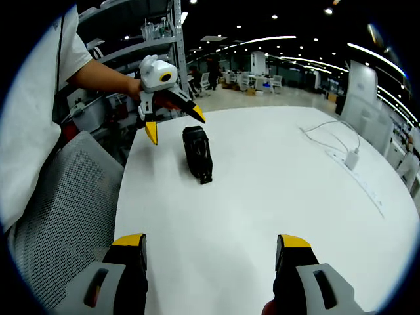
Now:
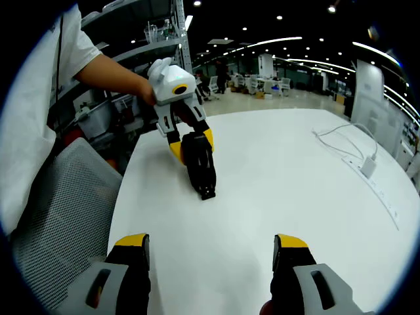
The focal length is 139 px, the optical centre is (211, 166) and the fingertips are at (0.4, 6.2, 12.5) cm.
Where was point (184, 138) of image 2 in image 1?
[185, 130]
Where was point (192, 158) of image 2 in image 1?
[192, 148]
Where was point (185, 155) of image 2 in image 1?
[186, 145]
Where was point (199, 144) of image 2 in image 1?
[198, 136]
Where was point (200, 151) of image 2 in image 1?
[199, 142]
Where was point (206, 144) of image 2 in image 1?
[204, 136]
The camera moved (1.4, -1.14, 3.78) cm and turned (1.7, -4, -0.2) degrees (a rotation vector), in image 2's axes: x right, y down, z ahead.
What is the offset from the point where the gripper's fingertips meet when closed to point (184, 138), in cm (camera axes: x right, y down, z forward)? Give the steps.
Match in image 1: (185, 130)
Lens distortion: small
Without the rotation = (185, 130) rotated by (-1.7, 4, 0.2) degrees = (195, 135)
Parallax in x = 195 − 184 = 11 px
Pixels from centre = 195 − 211 = -16 px
Depth = (focal length × move right − pixels from centre × move ahead) / parallax = (139 × 1.4 − (-16) × 3.78) / 11 = (194.6 − (-60.48)) / 11 = 255.08 / 11 = 23.2 cm
Right of the camera ≈ -4.6 cm
Down from the camera ≈ -4.9 cm
Offset = (right, down, depth) − fingertips = (-4.6, -4.9, 23.2) − (0.4, 6.2, 12.5) = (-5.0, -11.1, 10.7) cm
Between the fingers? no
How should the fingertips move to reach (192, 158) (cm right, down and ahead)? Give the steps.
Match in image 1: (192, 148)
Lens distortion: small
Without the rotation = (192, 148) rotated by (-1.7, 4, 0.2) degrees = (202, 152)
Parallax in x = 202 − 192 = 10 px
Pixels from centre = 202 − 211 = -9 px
Depth = (focal length × move right − pixels from centre × move ahead) / parallax = (139 × 1.4 − (-9) × 3.78) / 10 = (194.6 − (-34.02)) / 10 = 228.62 / 10 = 22.9 cm
Right of the camera = (x − centre x) × depth / focal length = (192 − 211) × 22.9 / 139 = -3.1 cm
Down from the camera = (y − centre y) × depth / focal length = (158 − 166) × 22.9 / 139 = -1.3 cm
Offset = (right, down, depth) − fingertips = (-3.1, -1.3, 22.9) − (0.4, 6.2, 12.5) = (-3.5, -7.5, 10.4) cm
Between the fingers? no
